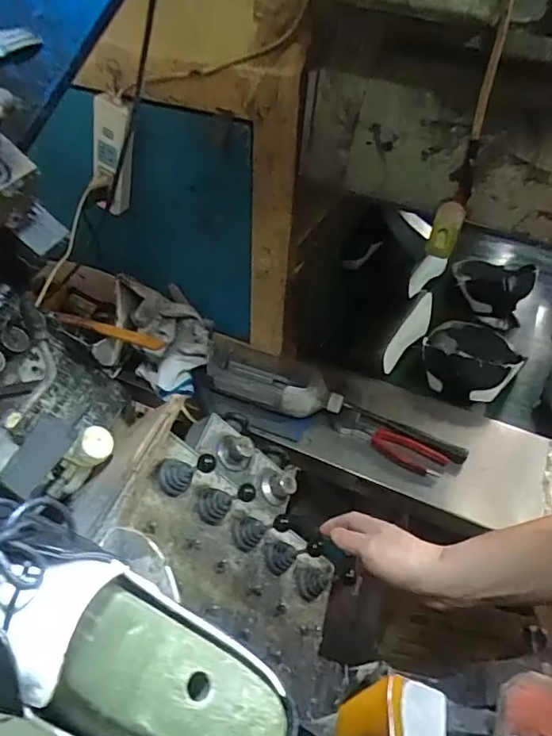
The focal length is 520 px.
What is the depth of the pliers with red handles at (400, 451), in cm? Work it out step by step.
Opposite edges: (340, 426), (440, 476)
Real size ≈ 17.4 cm
Apparent size = √((440 - 340)² + (476 - 426)²) = 112 px
Depth = focal length · real size / apparent size = 520 · 17.4 / 112 = 80.8 cm
